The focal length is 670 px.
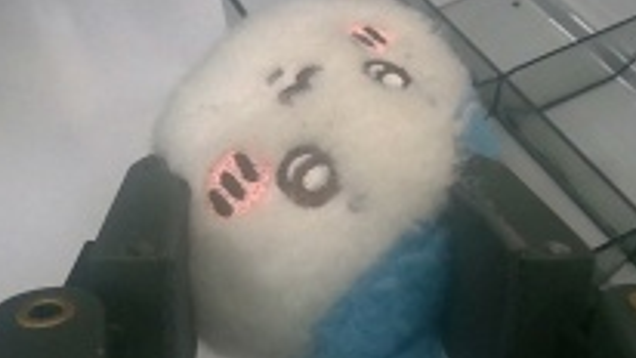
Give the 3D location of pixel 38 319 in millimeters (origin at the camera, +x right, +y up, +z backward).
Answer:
(-29, -14, -67)

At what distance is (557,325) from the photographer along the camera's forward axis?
0.076 m

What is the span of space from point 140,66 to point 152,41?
0.014 meters

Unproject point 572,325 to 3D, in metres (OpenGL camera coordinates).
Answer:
(0.028, -0.016, -0.076)

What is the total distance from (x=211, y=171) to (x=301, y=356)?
0.087ft

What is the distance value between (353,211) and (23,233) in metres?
0.157

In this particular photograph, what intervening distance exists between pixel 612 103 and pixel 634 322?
0.169m

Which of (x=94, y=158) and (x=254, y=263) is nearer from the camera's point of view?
(x=254, y=263)

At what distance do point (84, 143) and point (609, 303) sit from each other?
0.621 ft

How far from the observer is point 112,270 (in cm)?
7.1

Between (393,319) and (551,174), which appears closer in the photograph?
(393,319)

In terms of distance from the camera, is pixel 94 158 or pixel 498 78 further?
pixel 94 158

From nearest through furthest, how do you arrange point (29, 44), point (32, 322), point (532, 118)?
point (32, 322), point (532, 118), point (29, 44)

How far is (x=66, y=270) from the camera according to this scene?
194 mm

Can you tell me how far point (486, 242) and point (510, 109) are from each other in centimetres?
13.0

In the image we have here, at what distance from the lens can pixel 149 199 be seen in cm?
8.4

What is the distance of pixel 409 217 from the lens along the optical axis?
0.083m

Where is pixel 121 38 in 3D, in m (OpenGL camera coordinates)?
(-0.076, 0.054, -0.256)

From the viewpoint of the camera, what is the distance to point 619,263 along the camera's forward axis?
177 millimetres

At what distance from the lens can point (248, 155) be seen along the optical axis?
0.269ft

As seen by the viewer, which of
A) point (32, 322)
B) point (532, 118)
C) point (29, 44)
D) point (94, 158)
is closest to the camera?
point (32, 322)

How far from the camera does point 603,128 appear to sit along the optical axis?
0.216 metres

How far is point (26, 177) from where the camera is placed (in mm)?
217
